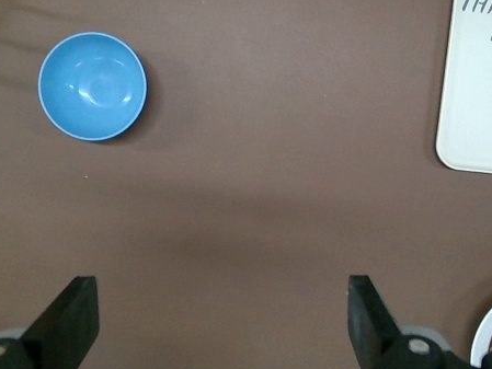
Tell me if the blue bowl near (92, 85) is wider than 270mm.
no
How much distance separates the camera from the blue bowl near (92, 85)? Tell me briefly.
The depth of the blue bowl near (92, 85) is 559mm.
